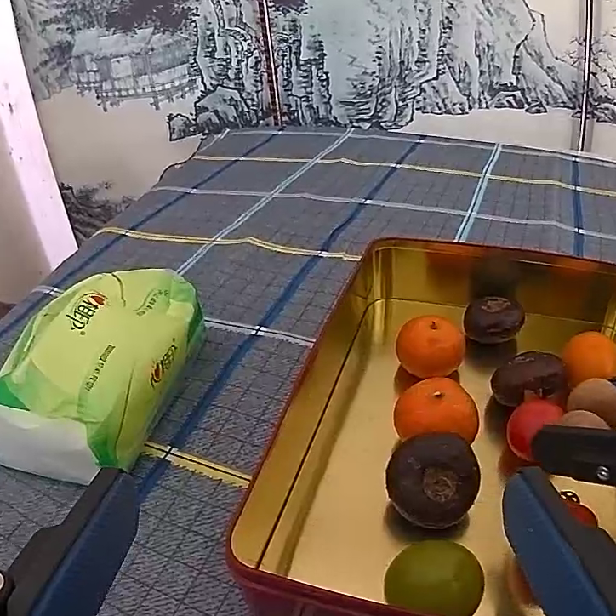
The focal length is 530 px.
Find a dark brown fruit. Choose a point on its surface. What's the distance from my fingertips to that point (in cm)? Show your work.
Where the fingertips would meet: at (320, 468), depth ≈ 13.1 cm
Dark brown fruit: at (431, 469), depth ≈ 21.1 cm
Ahead = object depth − fingertip depth = 21.1 − 13.1 = 8.0 cm
Right of the fingertips ≈ 4.6 cm
Down from the fingertips ≈ 2.3 cm
Total distance = √(ahead² + right² + down²) = √(8.0² + 4.6² + 2.3²) = 9.5 cm
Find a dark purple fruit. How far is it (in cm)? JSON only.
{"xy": [493, 319], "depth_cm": 30.1}
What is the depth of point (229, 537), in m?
0.169
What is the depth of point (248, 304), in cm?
37.4
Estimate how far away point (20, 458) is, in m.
0.246
